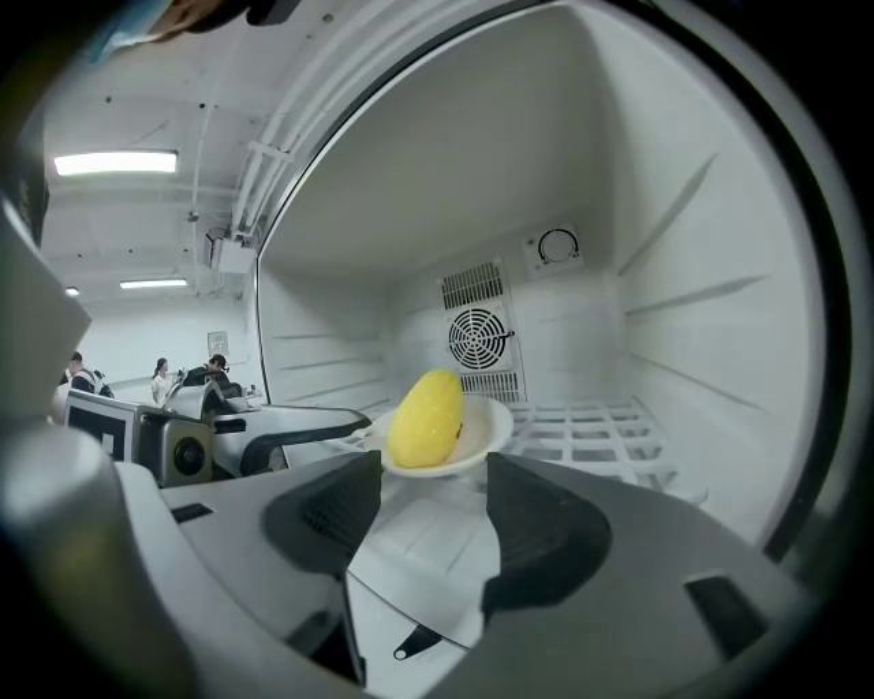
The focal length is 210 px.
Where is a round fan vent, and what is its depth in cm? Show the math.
Location: (478, 336)
Endpoints: (478, 309), (478, 369)
Apparent size = 369 − 309 = 60 px
True size ≈ 8.0 cm
Depth = focal length × true size / apparent size = 210 × 8.0 / 60 = 28.0 cm
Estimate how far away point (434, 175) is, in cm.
14.2
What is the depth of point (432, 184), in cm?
15.3
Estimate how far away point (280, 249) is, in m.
0.20
